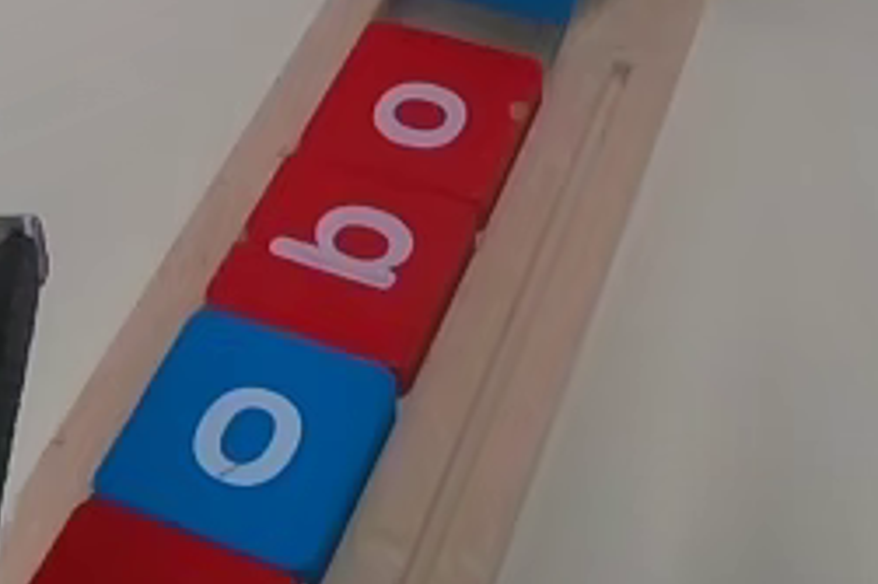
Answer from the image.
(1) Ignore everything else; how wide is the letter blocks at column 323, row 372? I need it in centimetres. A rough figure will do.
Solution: 3
